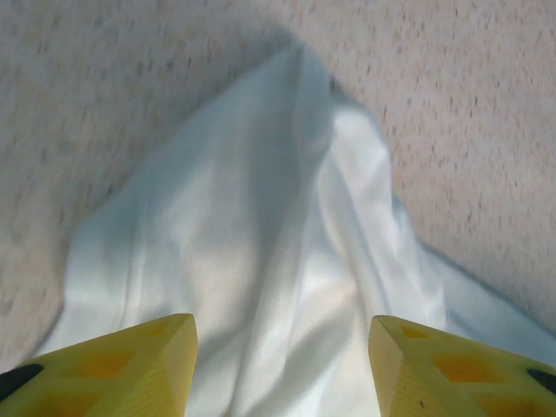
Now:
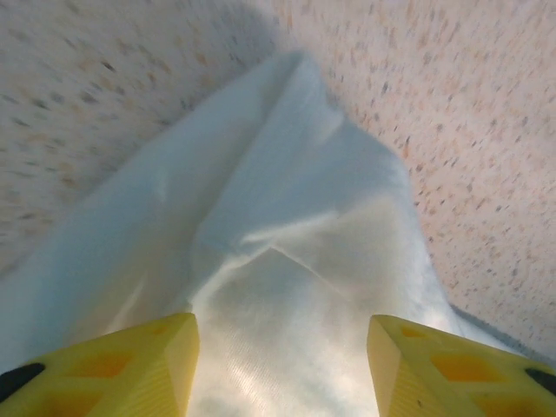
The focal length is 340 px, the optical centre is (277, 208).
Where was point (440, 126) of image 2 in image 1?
[410, 101]
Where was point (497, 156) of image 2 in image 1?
[454, 127]
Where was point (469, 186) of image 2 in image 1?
[432, 148]
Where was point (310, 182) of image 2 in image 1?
[317, 130]
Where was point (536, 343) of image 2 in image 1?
[485, 276]
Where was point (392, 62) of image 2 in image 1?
[373, 51]
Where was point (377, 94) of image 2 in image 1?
[363, 74]
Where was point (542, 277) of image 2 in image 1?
[491, 224]
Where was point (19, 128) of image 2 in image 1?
[125, 85]
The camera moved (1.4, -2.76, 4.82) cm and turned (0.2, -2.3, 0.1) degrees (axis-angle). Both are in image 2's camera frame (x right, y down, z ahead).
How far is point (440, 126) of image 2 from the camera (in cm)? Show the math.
Match in image 1: (410, 101)
Lens distortion: small
Corrected for the turn = (410, 101) rotated by (-0.2, 2.3, -0.1) degrees = (426, 100)
Disparity in y = 100 − 126 = -26 px
Pixels from centre = 100 − 208 = -108 px
Depth = (focal length × move down − pixels from centre × move ahead) ÷ disparity = (340 × (-2.76) − (-108) × 4.82) ÷ (-26) = (-938.4 − (-520.56)) ÷ (-26) = -417.84 ÷ (-26) = 16.1 cm
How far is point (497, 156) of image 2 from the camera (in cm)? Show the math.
Match in image 1: (454, 127)
Lens distortion: small
Corrected for the turn = (454, 127) rotated by (-0.2, 2.3, -0.1) degrees = (471, 126)
Disparity in y = 126 − 156 = -30 px
Pixels from centre = 126 − 208 = -82 px
Depth = (focal length × move down − pixels from centre × move ahead) ÷ disparity = (340 × (-2.76) − (-82) × 4.82) ÷ (-30) = (-938.4 − (-395.24)) ÷ (-30) = -543.16 ÷ (-30) = 18.1 cm
